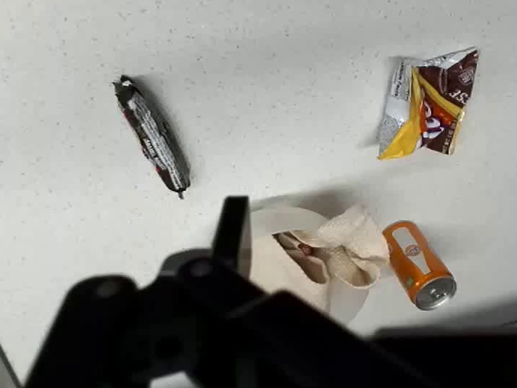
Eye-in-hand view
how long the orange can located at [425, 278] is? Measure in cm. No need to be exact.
around 11 centimetres

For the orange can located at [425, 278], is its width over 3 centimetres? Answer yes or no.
yes

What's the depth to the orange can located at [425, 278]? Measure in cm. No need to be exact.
around 60 centimetres

